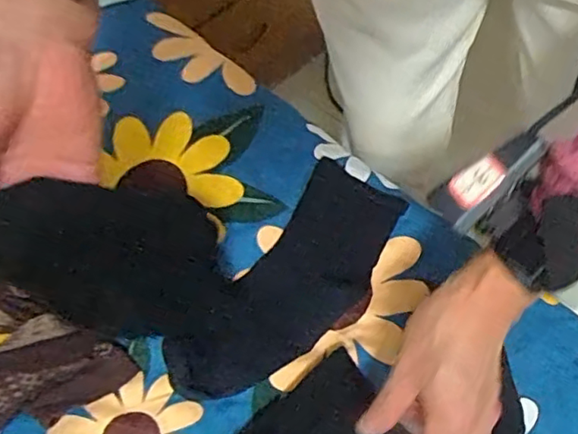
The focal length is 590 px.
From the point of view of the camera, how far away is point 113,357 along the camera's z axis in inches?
18.22

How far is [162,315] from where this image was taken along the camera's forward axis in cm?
47.5

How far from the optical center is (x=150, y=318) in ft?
1.550

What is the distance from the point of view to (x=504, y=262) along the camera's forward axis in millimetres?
301

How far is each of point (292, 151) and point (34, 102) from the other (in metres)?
0.241

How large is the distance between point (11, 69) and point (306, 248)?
24.5cm

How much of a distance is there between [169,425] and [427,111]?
1.208 feet

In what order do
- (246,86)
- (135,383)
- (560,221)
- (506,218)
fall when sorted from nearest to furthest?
(560,221) < (506,218) < (135,383) < (246,86)

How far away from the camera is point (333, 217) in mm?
506

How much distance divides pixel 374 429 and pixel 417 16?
349 millimetres

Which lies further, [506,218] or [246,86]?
[246,86]

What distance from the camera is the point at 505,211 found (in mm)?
314

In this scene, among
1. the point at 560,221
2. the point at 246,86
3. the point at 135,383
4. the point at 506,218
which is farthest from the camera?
the point at 246,86

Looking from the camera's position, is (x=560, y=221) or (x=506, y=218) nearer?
(x=560, y=221)

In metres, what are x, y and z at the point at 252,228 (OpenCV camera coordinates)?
(-0.027, 0.011, 0.510)

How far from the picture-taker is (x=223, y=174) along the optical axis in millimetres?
542

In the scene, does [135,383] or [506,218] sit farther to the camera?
[135,383]

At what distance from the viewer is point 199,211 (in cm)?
52.1

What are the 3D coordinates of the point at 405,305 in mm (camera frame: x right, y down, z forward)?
(94, 71, 462)

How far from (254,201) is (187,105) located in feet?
0.395

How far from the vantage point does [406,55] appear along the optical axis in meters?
0.531

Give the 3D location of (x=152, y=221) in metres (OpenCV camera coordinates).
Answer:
(-0.105, 0.006, 0.512)

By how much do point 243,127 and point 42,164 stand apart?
23.5cm
